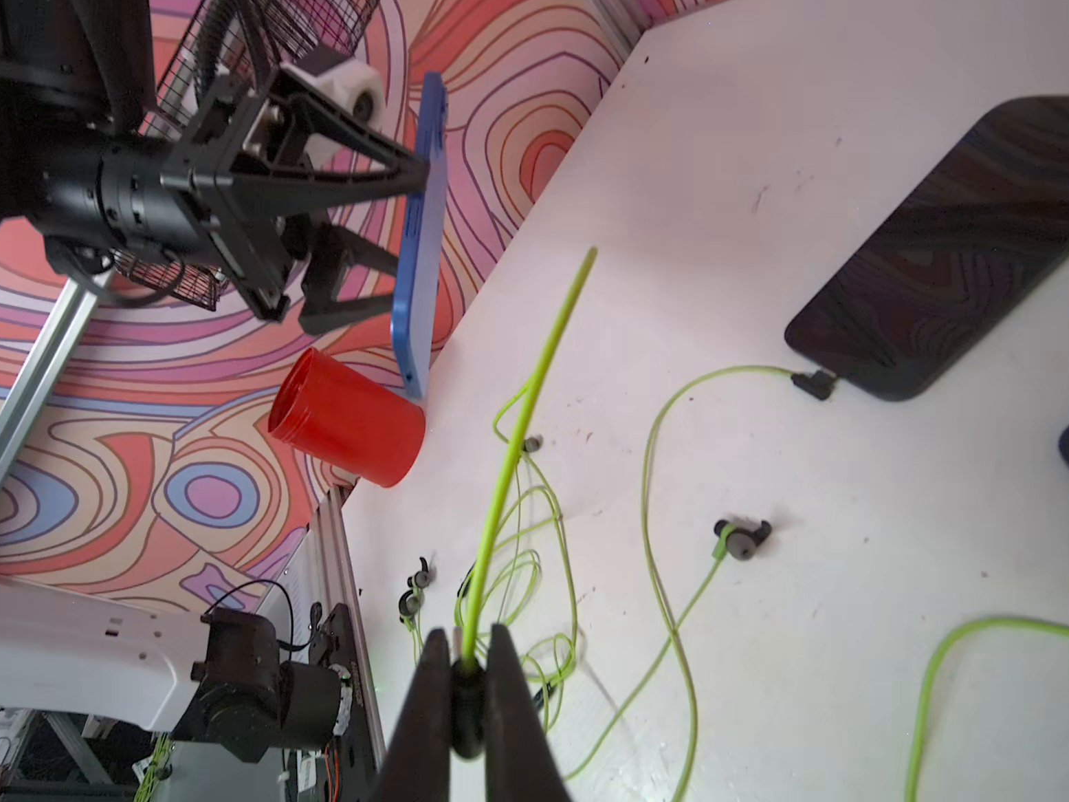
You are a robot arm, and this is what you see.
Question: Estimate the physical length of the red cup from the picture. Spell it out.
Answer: eighteen centimetres

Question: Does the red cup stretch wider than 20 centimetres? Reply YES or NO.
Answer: NO

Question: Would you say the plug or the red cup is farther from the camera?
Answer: the red cup

